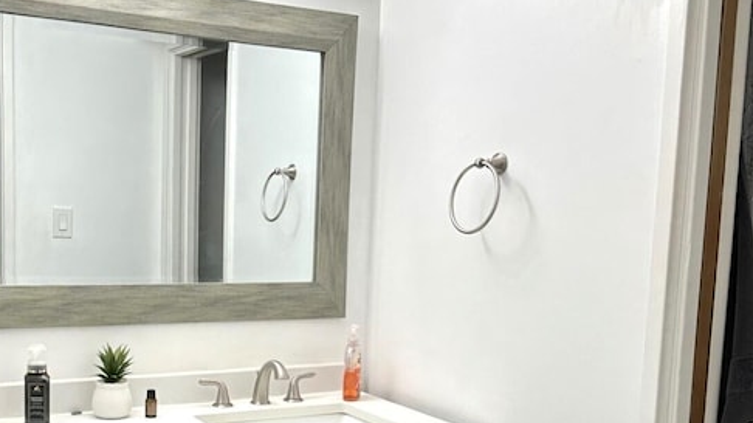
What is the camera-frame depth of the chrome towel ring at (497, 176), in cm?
232.6
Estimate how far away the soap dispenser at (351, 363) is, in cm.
272.9
